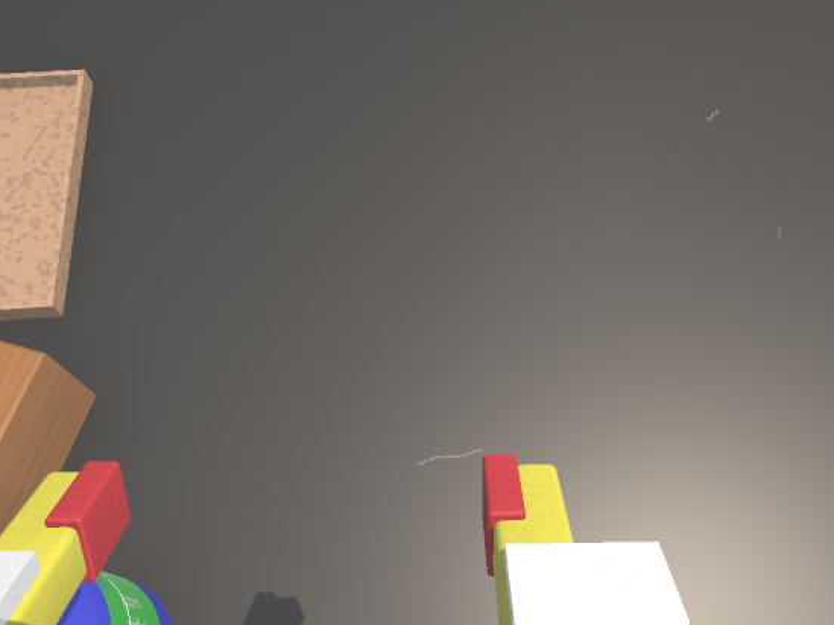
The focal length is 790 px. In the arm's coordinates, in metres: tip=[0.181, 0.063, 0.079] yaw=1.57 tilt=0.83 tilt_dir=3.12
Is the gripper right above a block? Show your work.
Block: pixel (5, 432)
Where the gripper would land if it went straight down: (372, 584)
Error right in the picture ≈ -0.125 m
Error up in the picture ≈ 0.048 m
Picture right, in the arm's axes = (cos(yaw), sin(yaw)) = (cos(1.57), sin(1.57)) = (0.001, 1.000)
Picture up, in the arm's axes = (-sin(yaw), cos(yaw)) = (-1.000, 0.001)
Move = error right · picture right + error up · picture up = -0.125 · (0.001, 1.000) + 0.048 · (-1.000, 0.001) = (-0.048, -0.125) m
Goal = tip + move = (0.181, 0.063) + (-0.048, -0.125) = (0.133, -0.062) m
Length of the move = √((-0.048)² + (-0.125)²) = 0.134 m
Lined up (within 0.02 m)? 0.134 ≥ 0.02, so no
